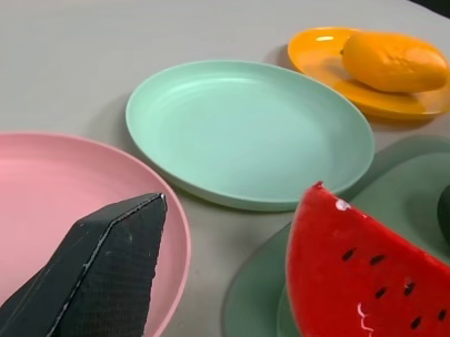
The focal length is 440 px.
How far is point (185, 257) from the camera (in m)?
0.214
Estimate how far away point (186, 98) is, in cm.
37.0
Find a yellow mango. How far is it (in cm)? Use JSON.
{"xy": [393, 62], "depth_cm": 42.5}
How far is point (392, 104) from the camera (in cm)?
42.4
